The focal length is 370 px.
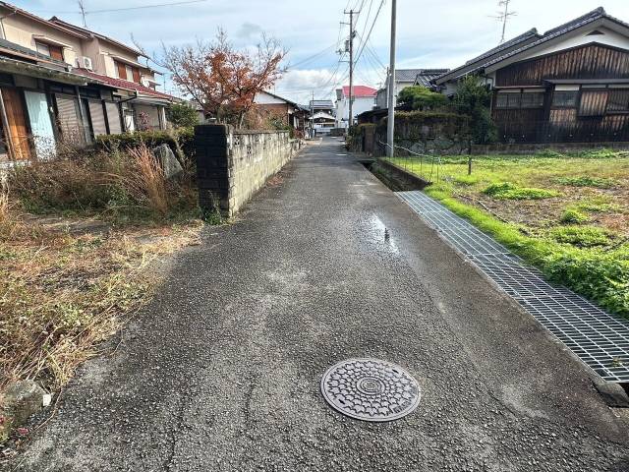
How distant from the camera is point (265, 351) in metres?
2.77

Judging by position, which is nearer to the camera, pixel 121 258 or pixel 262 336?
pixel 262 336

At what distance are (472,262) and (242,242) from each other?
3.09 metres

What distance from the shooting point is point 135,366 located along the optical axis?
2568 mm

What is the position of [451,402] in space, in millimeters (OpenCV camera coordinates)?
(841, 1022, 2273)

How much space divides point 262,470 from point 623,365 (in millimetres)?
2559

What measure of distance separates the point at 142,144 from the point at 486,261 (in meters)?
6.66

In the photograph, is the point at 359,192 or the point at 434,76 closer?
the point at 359,192

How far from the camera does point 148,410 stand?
7.14 ft

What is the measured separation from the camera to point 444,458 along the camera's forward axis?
1.89 m

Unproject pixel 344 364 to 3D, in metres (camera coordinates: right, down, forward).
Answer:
(0.21, 0.91, 2.63)

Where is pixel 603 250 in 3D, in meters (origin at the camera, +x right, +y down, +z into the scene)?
(3.52, 0.17, 4.50)

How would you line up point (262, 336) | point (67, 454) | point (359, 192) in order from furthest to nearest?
1. point (359, 192)
2. point (262, 336)
3. point (67, 454)

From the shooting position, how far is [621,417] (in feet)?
7.04

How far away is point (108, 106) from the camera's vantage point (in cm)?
1620

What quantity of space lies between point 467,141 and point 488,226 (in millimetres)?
14381

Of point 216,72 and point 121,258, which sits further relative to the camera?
point 216,72

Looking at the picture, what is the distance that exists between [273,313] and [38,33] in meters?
21.3

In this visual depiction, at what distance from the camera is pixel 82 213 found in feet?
20.7

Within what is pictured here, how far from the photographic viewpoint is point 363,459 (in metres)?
1.88

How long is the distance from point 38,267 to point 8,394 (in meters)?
2.23

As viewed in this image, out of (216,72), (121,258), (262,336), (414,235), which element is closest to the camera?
(262,336)

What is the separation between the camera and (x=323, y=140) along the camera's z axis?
1811 inches
